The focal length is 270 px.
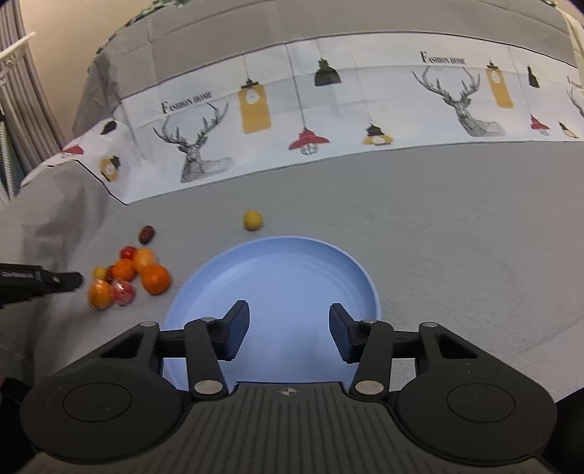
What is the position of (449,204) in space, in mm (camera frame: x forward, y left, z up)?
(326, -219, 54)

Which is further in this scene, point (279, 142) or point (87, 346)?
point (279, 142)

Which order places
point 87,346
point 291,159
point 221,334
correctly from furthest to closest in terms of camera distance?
point 291,159 > point 87,346 > point 221,334

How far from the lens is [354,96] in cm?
51.1

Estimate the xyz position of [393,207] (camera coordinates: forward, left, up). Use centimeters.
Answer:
(34.7, -13.9, 4.9)

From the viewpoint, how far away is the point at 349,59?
490mm

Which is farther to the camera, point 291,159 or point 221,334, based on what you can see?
point 291,159

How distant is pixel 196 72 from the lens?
0.521 metres

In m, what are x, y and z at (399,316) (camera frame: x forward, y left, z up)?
(0.233, -0.101, -0.067)

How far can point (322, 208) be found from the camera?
377 mm

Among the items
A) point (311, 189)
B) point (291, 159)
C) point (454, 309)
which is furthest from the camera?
point (291, 159)

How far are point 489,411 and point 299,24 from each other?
68.3cm

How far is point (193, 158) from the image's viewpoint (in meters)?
0.567

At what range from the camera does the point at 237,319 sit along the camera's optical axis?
11.5cm

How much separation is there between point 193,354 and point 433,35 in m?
0.749

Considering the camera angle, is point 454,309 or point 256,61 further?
point 256,61

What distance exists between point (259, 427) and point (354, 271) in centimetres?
22.5

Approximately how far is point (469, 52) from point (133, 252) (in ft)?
2.784

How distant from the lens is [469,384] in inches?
1.98

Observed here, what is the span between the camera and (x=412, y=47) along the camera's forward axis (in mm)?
464

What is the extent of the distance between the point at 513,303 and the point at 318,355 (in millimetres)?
203

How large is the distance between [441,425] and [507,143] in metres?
0.630

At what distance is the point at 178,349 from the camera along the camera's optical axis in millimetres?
86
